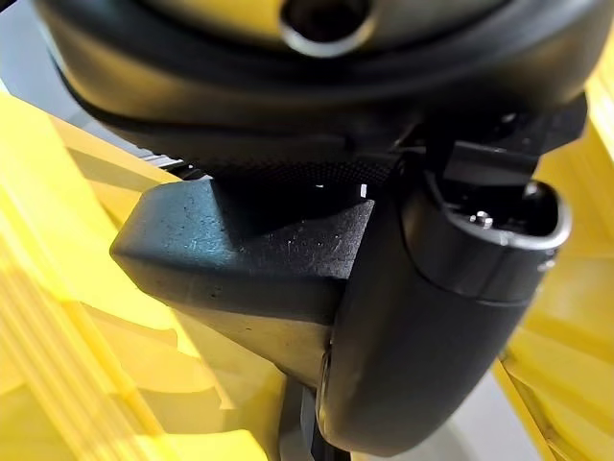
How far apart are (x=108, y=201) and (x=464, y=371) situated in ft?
1.095

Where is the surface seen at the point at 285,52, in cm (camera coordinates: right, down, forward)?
(-0.5, -2.8, 4.3)

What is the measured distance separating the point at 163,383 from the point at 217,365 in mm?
78

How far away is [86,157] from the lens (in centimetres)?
29.2

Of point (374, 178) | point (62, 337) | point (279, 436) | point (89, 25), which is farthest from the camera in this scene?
point (279, 436)

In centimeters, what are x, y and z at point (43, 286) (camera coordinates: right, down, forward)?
(-17.0, 2.7, 17.8)

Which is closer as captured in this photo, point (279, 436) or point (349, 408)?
point (349, 408)

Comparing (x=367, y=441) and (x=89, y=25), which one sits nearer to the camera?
(x=89, y=25)

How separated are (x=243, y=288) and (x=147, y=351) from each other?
0.207 meters

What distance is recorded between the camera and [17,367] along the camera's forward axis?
0.182 metres

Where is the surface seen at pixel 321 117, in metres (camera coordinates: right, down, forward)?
(0.000, -0.021, 0.049)

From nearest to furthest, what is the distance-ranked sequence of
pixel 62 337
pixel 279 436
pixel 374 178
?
pixel 374 178 < pixel 62 337 < pixel 279 436

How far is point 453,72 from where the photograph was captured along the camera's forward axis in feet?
0.139

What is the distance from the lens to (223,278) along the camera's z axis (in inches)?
2.84

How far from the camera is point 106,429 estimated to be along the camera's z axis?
0.588 ft

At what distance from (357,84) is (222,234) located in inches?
1.98

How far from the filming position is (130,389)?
19.2cm

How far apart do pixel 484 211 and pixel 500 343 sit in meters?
0.027

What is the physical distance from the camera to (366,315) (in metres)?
0.063

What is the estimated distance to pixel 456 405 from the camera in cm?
6.7

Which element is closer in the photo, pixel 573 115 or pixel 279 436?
pixel 573 115

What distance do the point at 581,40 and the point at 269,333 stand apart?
0.087 metres

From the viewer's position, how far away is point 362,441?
0.260ft
